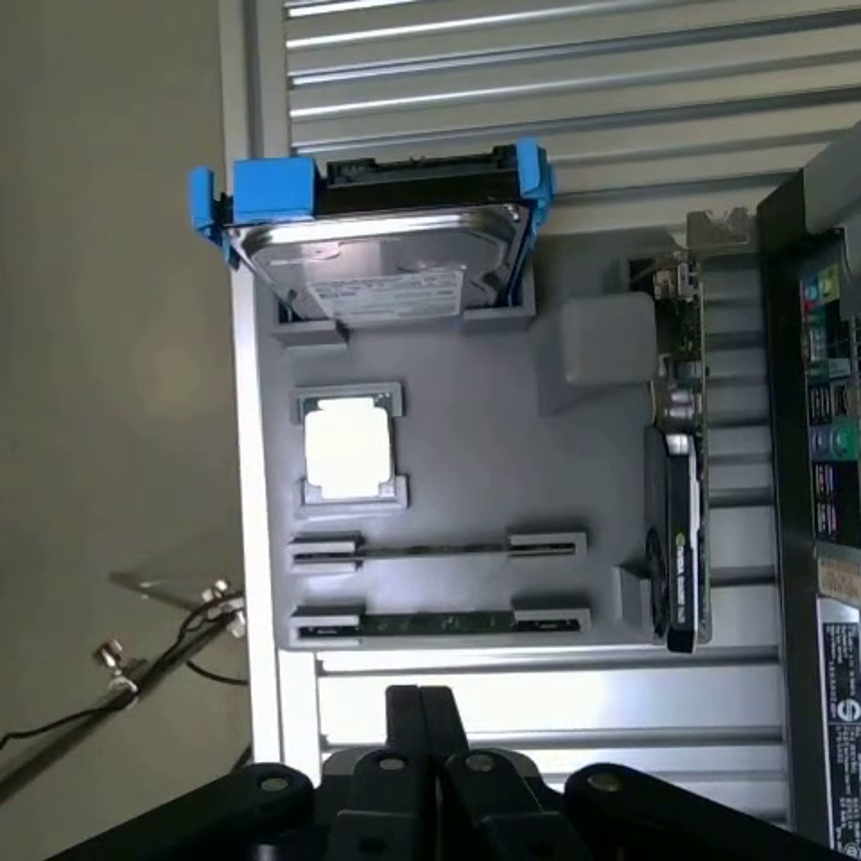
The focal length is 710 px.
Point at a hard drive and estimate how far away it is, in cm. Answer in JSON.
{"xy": [372, 243], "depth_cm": 23.4}
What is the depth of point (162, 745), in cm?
125.7
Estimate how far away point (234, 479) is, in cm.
126.8
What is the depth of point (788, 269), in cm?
33.5
